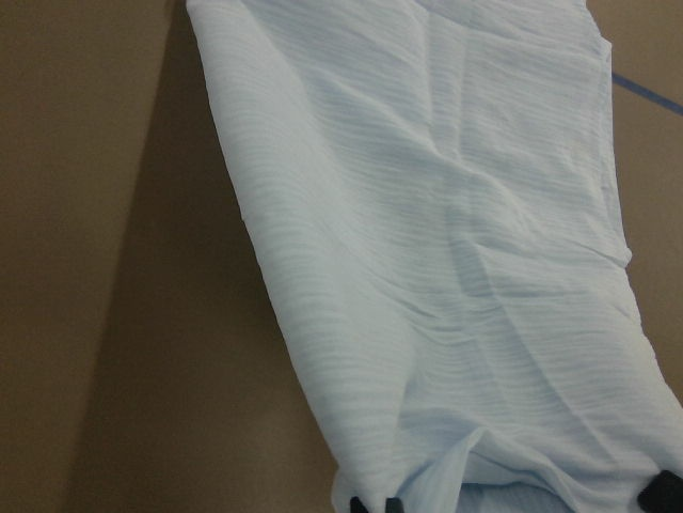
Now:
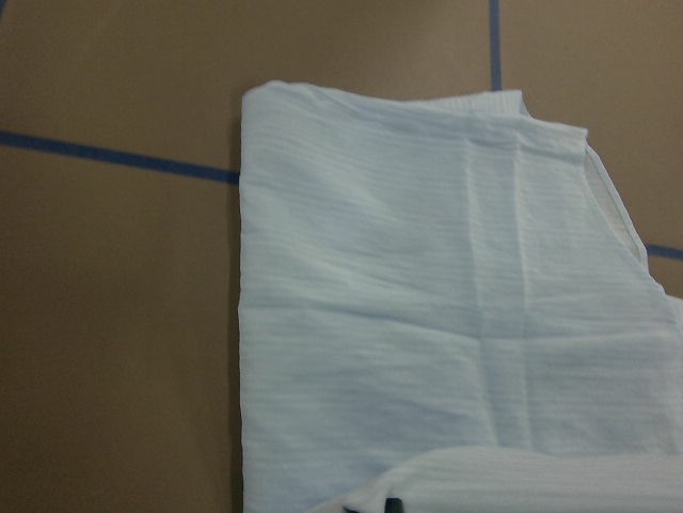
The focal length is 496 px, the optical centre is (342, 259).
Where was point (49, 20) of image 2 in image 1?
out of view
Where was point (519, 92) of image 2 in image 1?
out of view
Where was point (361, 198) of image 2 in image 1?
out of view
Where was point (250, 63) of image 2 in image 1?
out of view
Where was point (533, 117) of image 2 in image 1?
out of view
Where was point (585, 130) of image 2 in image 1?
out of view
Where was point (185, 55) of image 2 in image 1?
out of view
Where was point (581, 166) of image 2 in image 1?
out of view
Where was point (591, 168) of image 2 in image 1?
out of view
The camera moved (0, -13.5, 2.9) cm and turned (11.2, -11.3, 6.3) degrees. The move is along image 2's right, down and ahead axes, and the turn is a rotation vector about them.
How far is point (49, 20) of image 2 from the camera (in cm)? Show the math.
Same point in image 1: out of view, so can't triangulate
Depth by eye ≈ 36.7 cm
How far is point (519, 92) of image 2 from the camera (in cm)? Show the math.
Same point in image 1: out of view, so can't triangulate
Depth by eye ≈ 43.7 cm
